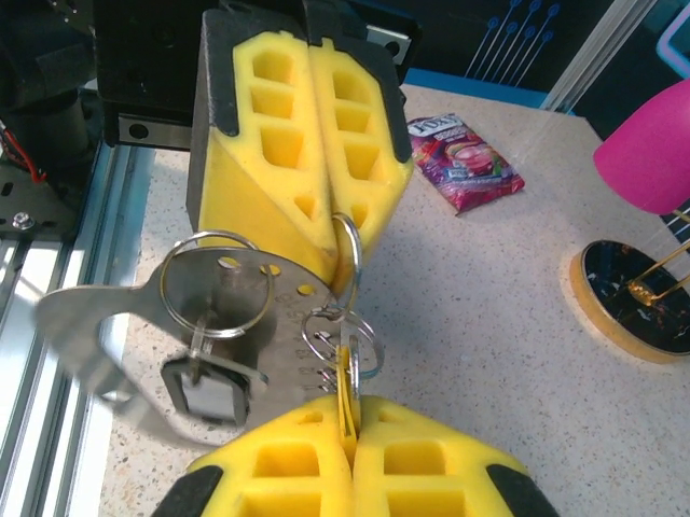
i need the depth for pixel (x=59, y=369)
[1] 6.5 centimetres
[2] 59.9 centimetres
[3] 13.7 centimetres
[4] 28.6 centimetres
4
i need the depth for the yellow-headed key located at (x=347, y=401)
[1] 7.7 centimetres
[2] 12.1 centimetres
1
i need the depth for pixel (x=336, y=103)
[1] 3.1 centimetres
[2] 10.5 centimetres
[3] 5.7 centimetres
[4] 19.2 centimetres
2
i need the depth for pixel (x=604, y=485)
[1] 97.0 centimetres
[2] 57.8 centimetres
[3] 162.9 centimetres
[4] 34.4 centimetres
4
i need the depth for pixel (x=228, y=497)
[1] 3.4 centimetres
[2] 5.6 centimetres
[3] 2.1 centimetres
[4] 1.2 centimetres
2
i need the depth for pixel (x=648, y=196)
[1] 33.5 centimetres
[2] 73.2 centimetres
1
